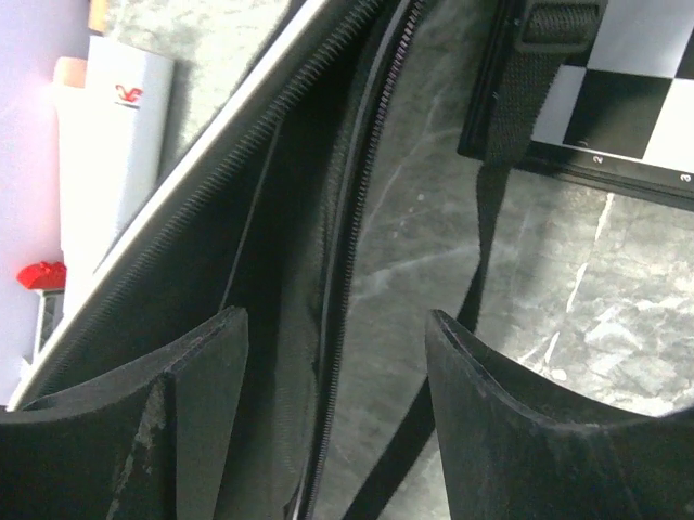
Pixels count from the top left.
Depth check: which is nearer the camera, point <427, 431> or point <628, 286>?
Point <628, 286>
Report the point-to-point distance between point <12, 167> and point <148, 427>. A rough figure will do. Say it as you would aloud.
Fifty-six centimetres
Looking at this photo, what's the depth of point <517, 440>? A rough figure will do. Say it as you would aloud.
Six centimetres
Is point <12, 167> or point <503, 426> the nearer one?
Point <503, 426>
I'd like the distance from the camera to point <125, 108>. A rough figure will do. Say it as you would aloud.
Thirty-nine centimetres
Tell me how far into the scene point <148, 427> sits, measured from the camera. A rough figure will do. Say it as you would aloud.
Eight centimetres
